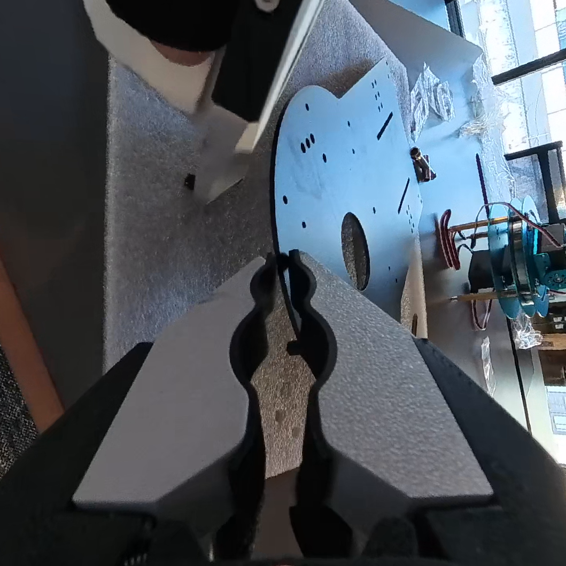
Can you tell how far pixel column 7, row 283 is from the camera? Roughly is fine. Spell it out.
Thirteen centimetres.
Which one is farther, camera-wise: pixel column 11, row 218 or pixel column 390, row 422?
Pixel column 11, row 218.
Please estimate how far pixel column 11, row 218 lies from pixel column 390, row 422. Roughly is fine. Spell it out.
Thirteen centimetres.
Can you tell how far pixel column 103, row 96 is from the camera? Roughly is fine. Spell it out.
Sixteen centimetres.
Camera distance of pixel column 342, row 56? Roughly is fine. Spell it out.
Thirty-one centimetres.
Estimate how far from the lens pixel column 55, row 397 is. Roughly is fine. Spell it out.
Fourteen centimetres.
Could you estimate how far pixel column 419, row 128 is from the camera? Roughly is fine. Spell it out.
Forty-one centimetres.
